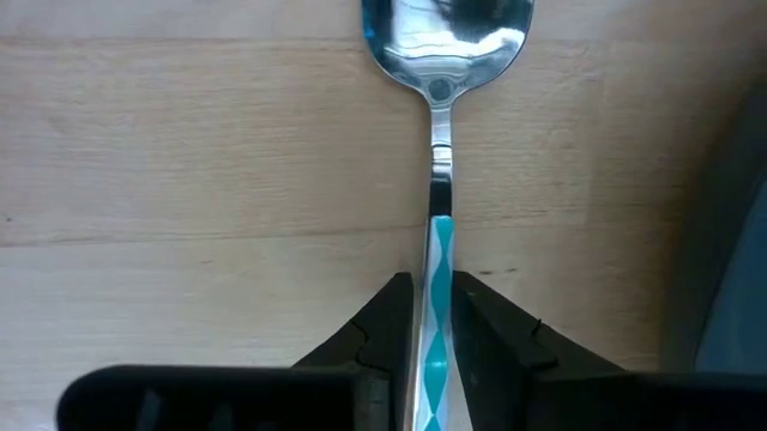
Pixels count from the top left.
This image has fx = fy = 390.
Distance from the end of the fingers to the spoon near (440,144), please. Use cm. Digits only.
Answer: 4.1
